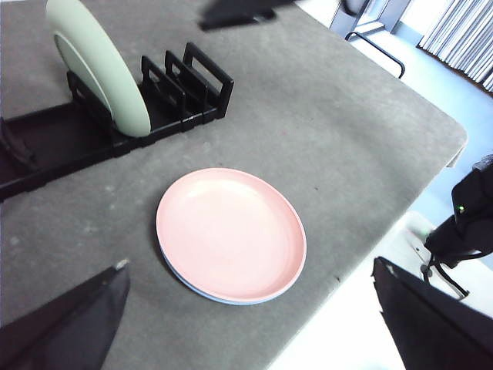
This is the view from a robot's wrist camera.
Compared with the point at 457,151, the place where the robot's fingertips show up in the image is lower.
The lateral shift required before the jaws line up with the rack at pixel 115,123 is 0.18 m left.
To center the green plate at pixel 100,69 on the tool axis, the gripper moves 0.16 m left and 0.06 m up.
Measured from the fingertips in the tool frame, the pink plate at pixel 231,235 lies 0.03 m left, 0.16 m down and 0.32 m forward.
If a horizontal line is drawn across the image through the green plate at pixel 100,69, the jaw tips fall below it.
